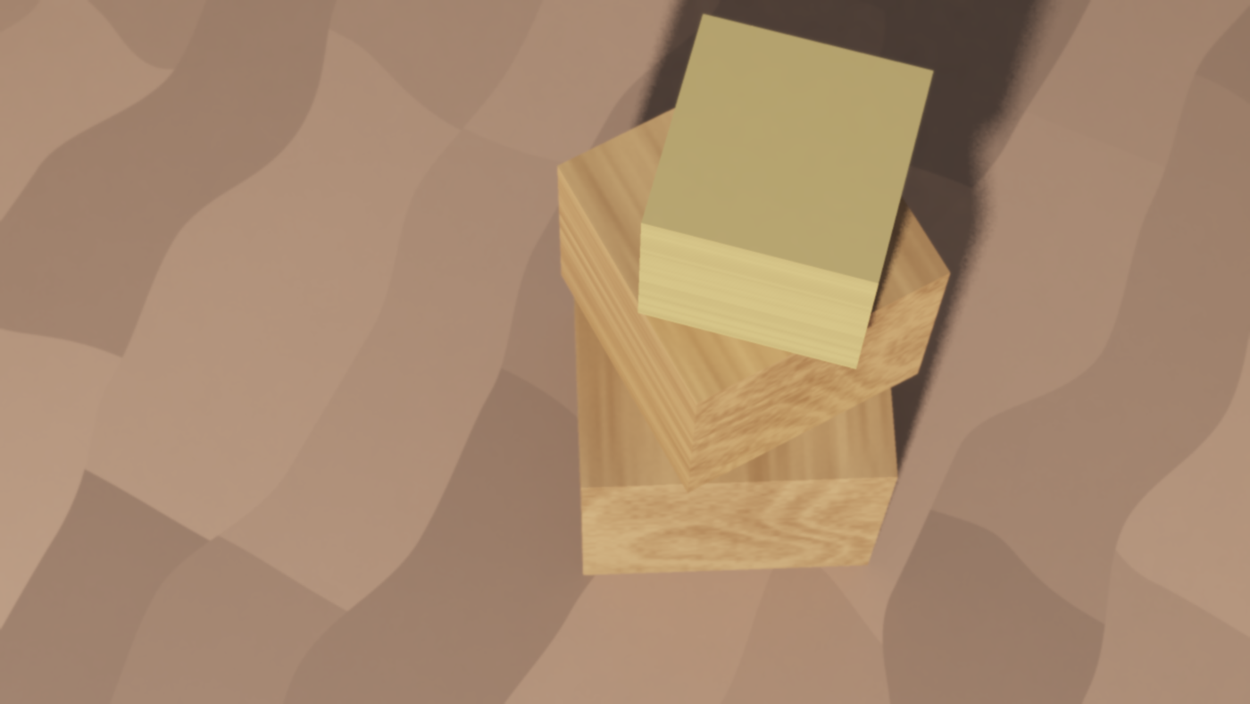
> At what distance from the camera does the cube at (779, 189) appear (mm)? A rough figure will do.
The camera is 314 millimeters from the cube at (779, 189).
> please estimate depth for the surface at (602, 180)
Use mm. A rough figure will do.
Approximately 346 millimeters.
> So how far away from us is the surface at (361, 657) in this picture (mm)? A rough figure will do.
The depth is 407 millimeters.
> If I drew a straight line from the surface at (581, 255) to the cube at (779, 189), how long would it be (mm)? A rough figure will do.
Looks like 52 millimeters.
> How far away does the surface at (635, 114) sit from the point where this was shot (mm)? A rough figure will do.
Depth: 440 millimeters.
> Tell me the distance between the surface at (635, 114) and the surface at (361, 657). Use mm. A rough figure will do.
102 millimeters
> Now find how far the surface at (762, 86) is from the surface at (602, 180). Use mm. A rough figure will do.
Best guess: 35 millimeters.
